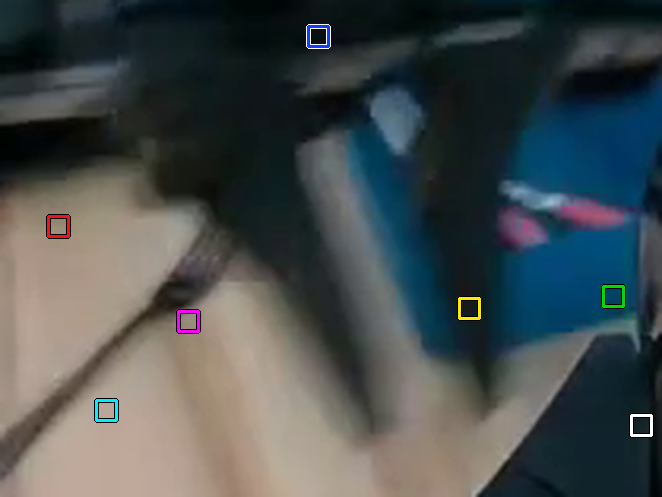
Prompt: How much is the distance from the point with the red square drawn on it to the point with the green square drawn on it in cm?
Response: About 30.5 centimetres.

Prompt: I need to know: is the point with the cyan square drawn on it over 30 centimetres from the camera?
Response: Yes

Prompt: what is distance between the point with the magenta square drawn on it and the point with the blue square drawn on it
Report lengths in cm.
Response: Close to 32.6 centimetres.

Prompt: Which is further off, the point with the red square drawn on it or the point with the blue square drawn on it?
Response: The point with the red square drawn on it lies farther out.

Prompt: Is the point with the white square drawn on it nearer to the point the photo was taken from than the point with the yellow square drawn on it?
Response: Yes

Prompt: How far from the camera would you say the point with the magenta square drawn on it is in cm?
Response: Looks like 53.0 centimetres.

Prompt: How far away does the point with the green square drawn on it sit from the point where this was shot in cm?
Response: Its depth is about 47.6 centimetres.

